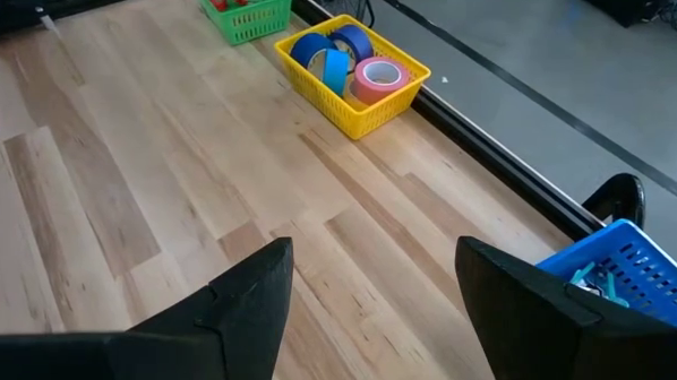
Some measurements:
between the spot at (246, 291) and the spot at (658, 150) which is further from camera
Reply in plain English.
My answer is the spot at (658, 150).

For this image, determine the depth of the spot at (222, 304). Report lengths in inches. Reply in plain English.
3 inches.

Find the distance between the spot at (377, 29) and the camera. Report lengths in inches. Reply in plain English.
About 81 inches.

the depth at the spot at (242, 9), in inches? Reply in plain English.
Around 19 inches.

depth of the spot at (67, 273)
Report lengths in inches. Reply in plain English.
Its depth is about 13 inches.

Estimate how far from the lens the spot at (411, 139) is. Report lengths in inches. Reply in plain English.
I'd say 17 inches.

